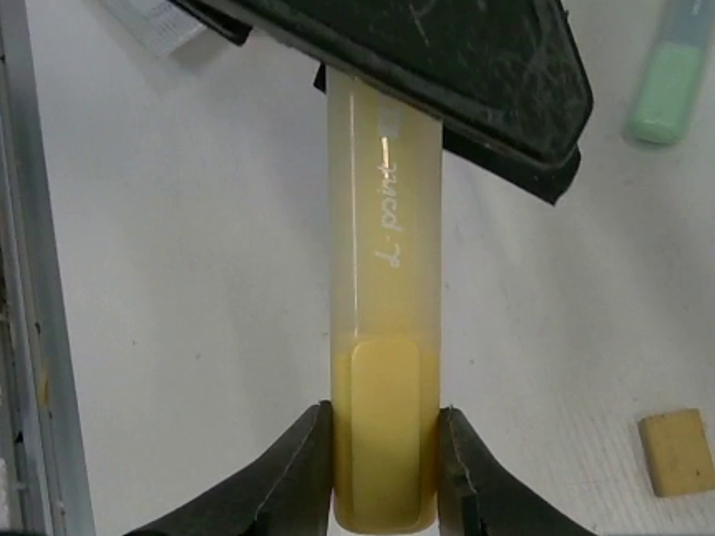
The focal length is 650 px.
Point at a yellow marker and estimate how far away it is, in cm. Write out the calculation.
Position in the image: (384, 259)
Endpoints: (331, 303), (441, 301)
Size in the image = √((441 - 331)² + (303 - 301)²) = 110 px
Physical size ≈ 2.3 cm
Distance from the camera = focal length · physical size / size in the image = 650 · 2.3 / 110 = 13.6 cm
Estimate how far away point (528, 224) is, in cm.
30.4
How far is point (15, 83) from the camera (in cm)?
40.1
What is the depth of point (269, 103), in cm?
35.1
